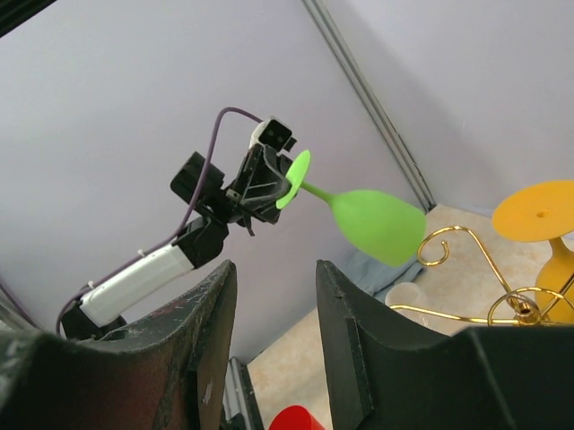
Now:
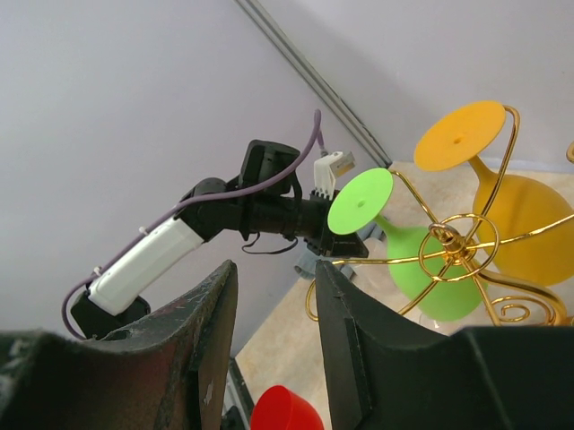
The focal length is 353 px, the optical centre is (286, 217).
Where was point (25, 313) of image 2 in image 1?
[63, 281]
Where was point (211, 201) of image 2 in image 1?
moved
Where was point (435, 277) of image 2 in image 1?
hidden
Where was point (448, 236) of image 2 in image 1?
[525, 308]
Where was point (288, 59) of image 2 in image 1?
[355, 88]
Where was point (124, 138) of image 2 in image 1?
[187, 135]
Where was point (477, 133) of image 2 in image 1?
[565, 213]
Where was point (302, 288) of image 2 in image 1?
hidden
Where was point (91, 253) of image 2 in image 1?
[135, 237]
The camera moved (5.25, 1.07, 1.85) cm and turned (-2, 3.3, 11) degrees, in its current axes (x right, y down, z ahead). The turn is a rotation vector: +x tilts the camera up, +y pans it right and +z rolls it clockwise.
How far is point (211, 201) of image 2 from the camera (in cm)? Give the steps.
Same point in image 1: it moved, so can't triangulate
Estimated depth ≈ 46.5 cm
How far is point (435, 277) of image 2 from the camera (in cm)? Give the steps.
Same point in image 1: hidden, so can't triangulate
Estimated depth ≈ 24.6 cm
